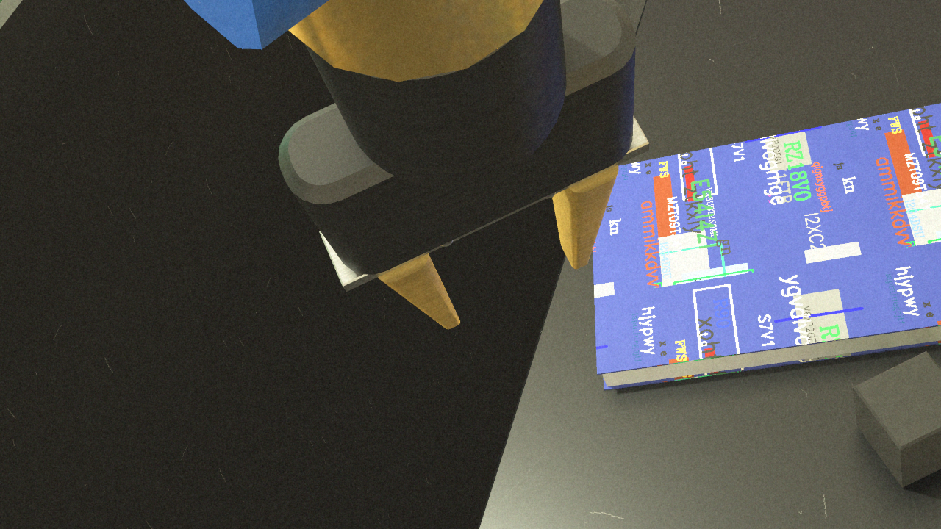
For this image, determine the depth of the cube @ (903, 417). Report lengths in centimeters.
It's roughly 48.5 cm from the lens.
How far back from the lens is the spot at (873, 139) (centimeters)?
Maybe 61.5 cm.
how much behind the spot at (525, 57) is the spot at (844, 130)
Report lengths in centimeters.
Depth difference is 40.6 cm.
Kindly provide the distance between the cube @ (903, 417) and the spot at (689, 159). Report lengths in centimeters.
They're about 22.0 cm apart.
Please determine how far apart the spot at (698, 186) and the spot at (196, 246) are. Report lengths in centimeters.
43.8 cm
Can you measure the spot at (844, 130) to the spot at (873, 139) (centimeters)?
Estimated: 1.8 cm.
in the picture how much farther away the spot at (286, 347) is than the spot at (689, 159)
Report lengths in centimeters.
Looks like 35.7 cm.
